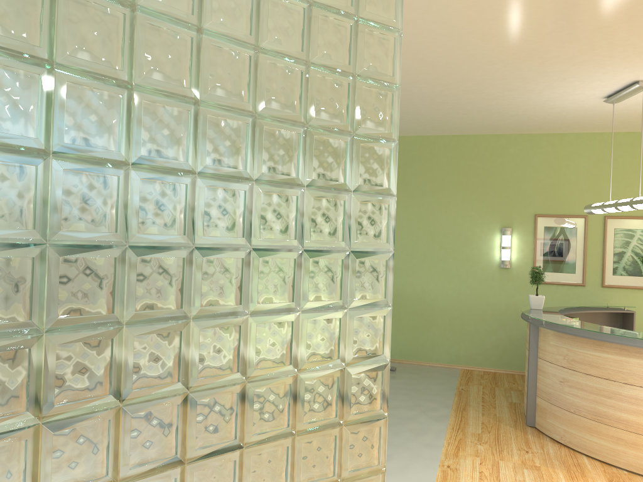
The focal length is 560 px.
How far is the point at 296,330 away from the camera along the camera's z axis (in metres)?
1.78

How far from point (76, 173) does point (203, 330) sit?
21.5 inches

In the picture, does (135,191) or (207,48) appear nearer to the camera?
(135,191)

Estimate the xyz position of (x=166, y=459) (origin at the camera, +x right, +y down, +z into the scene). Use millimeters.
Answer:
(-416, 584, 1490)

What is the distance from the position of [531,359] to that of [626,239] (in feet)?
10.2

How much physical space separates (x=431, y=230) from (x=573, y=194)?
6.70 ft

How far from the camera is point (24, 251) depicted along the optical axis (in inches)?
47.3

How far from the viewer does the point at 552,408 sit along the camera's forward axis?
537cm

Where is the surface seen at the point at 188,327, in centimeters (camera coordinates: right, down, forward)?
(-36, 24, 153)

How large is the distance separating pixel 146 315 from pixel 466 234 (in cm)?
737

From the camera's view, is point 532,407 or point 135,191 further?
point 532,407

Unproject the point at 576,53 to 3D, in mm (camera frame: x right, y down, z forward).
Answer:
(2165, -1590, 4724)

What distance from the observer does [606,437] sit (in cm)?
479

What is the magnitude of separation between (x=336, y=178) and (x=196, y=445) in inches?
36.7

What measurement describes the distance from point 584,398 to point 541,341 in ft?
2.47

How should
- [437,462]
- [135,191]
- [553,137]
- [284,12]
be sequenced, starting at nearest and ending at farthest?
[135,191] → [284,12] → [437,462] → [553,137]

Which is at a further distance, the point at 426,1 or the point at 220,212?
the point at 426,1

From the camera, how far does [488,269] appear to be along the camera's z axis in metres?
8.22

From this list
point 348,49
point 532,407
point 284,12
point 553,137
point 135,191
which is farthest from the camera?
point 553,137

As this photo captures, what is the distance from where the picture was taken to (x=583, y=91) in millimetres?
5855

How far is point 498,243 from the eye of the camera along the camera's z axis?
8184 millimetres

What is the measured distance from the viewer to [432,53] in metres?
4.84

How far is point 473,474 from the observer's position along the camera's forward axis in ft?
14.7
